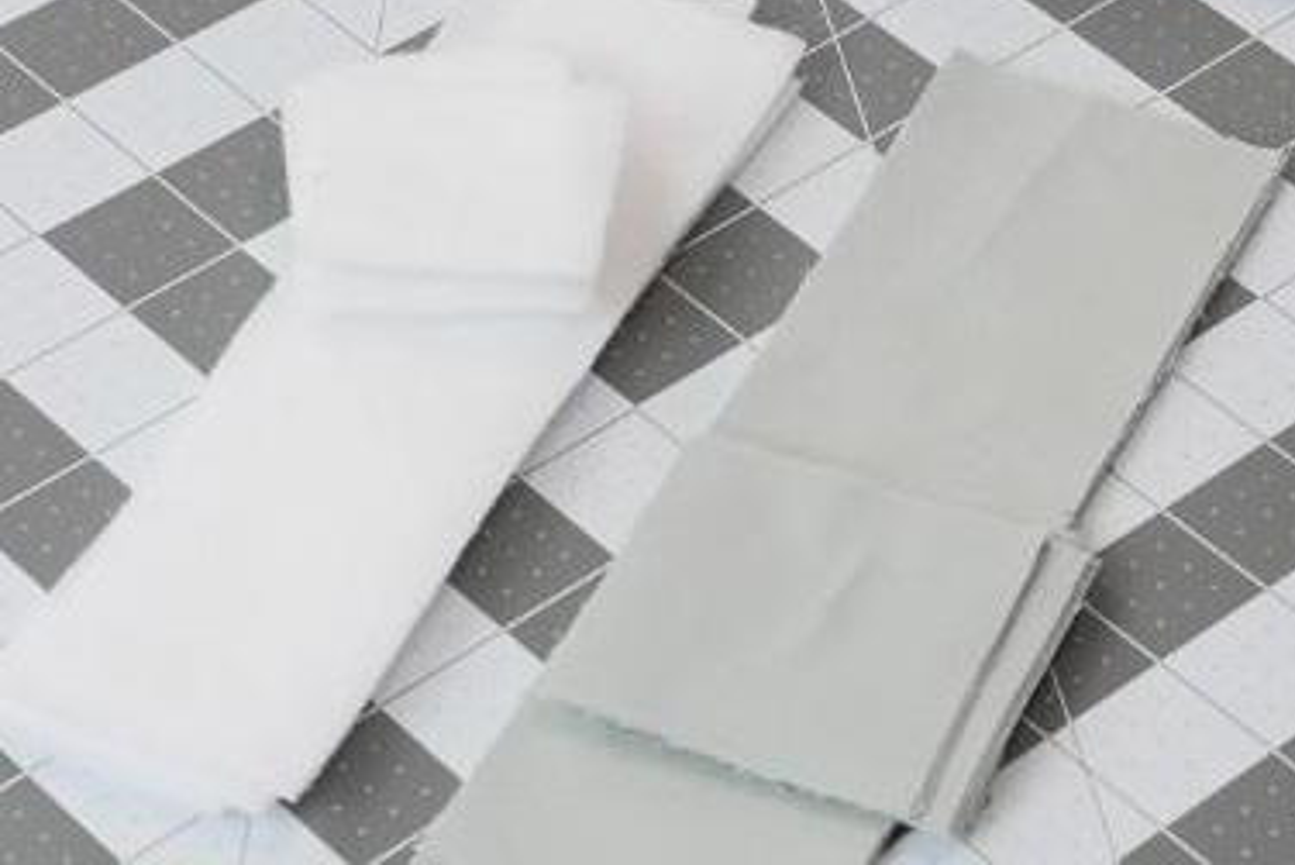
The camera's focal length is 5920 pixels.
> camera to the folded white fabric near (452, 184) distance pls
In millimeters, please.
It's roughly 1002 millimeters from the lens.
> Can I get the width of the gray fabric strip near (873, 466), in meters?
Just about 0.066 meters.
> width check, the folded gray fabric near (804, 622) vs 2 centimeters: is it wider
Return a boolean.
true
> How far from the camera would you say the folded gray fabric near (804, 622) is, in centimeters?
Maybe 96.0 centimeters.
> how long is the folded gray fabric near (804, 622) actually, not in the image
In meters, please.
Around 0.078 meters, longest side.
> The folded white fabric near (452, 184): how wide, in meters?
The folded white fabric near (452, 184): about 0.055 meters.
